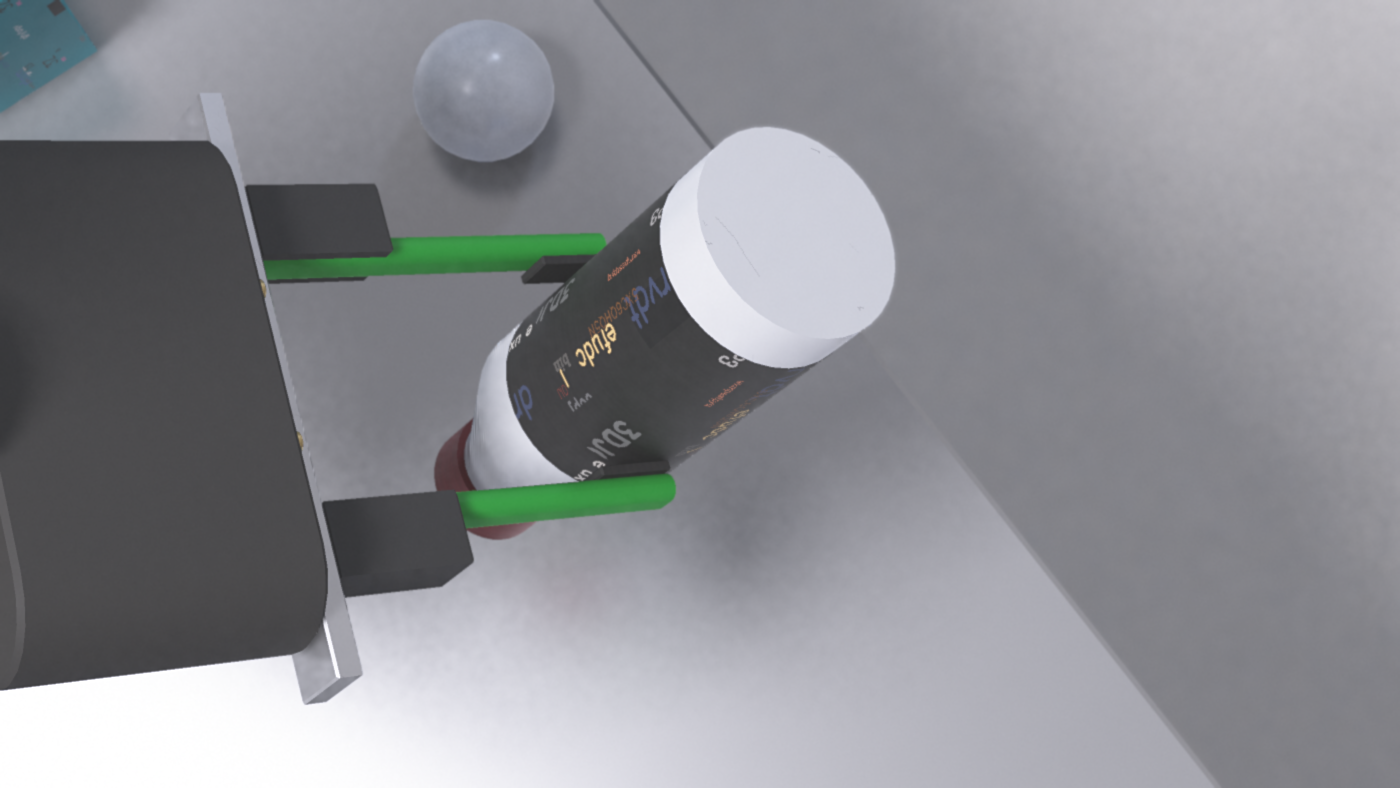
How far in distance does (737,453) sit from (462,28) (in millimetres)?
153

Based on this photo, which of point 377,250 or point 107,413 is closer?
point 107,413

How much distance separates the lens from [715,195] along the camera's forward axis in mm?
527

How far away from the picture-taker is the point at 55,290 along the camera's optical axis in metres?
0.50

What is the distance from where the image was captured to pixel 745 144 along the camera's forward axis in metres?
0.54

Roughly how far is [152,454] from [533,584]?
28.8 cm

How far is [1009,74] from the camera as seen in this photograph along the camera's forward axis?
1.46 m

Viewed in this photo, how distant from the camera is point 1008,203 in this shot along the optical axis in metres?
1.44

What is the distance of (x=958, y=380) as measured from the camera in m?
1.42

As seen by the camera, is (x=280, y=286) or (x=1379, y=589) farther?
(x=1379, y=589)

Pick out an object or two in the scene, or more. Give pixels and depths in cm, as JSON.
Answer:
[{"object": "ball", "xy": [483, 90], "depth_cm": 76.2}]

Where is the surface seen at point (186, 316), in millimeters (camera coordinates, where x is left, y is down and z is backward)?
(103, -15, -513)

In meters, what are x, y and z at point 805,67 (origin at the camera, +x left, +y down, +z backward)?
(-0.060, -0.185, -1.457)

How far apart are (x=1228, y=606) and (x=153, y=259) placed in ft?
3.21

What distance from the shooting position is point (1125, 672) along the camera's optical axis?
770 mm

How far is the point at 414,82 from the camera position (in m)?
0.78

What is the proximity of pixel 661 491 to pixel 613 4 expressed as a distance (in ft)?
3.03

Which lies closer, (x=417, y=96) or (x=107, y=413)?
(x=107, y=413)
